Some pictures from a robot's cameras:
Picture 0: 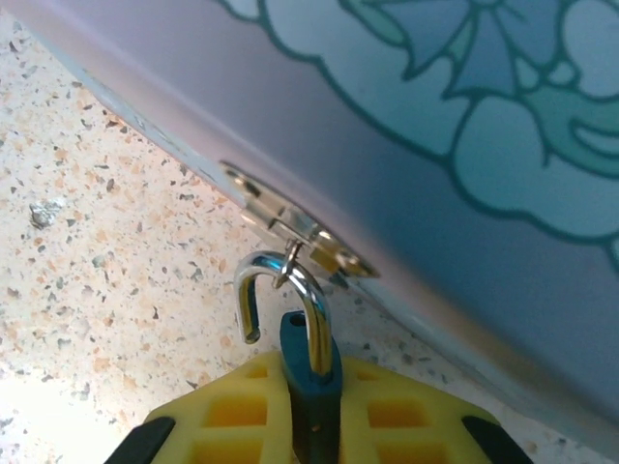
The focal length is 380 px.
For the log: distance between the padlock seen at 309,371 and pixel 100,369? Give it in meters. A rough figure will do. 0.06 m
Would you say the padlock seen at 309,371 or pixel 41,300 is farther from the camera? Pixel 41,300
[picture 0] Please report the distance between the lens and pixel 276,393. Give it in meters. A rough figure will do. 0.07 m
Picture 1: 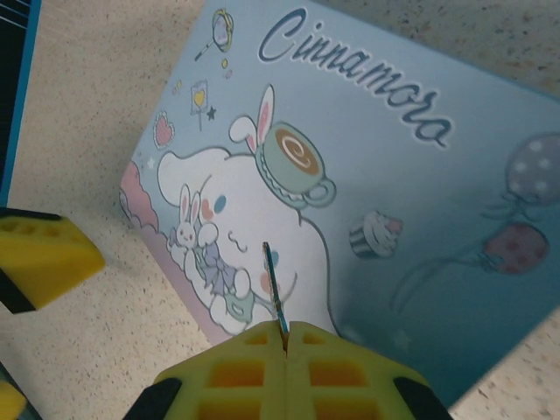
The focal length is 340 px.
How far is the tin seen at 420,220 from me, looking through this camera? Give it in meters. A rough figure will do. 0.09 m
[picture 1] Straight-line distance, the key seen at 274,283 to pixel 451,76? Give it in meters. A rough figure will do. 0.08 m
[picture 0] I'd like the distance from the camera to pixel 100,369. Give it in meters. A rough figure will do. 0.10 m
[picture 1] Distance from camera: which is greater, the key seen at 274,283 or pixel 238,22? Pixel 238,22
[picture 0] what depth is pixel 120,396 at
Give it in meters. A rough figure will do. 0.10 m
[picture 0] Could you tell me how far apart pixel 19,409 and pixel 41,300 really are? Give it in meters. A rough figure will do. 0.03 m
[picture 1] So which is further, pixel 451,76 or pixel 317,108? Pixel 317,108
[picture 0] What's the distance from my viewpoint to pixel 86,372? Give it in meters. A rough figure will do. 0.10 m
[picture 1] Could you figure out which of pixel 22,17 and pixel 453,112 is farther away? Pixel 22,17
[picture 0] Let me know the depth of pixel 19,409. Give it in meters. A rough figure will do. 0.10 m
